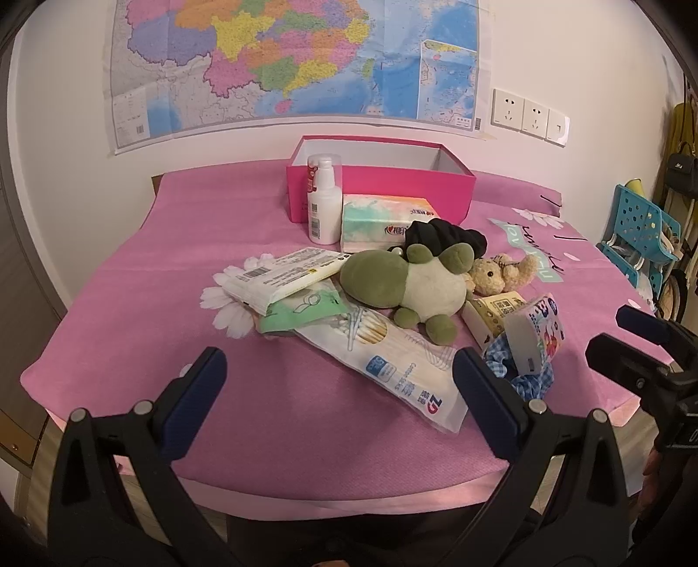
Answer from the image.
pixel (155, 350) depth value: 21cm
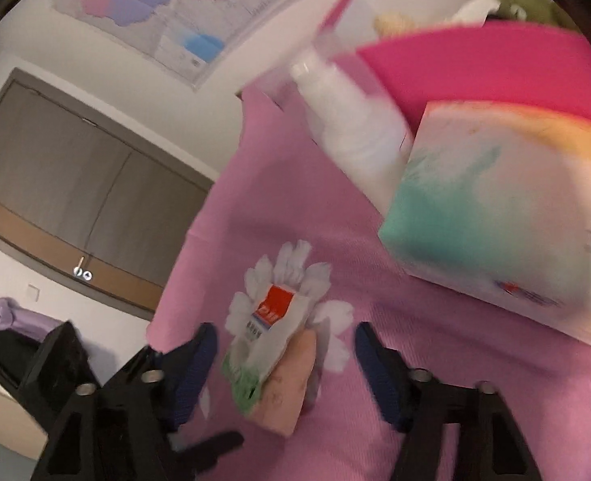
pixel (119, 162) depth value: 102cm
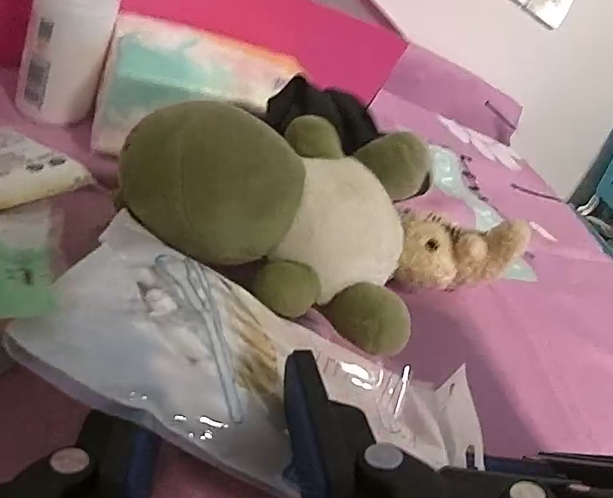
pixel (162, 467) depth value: 14cm
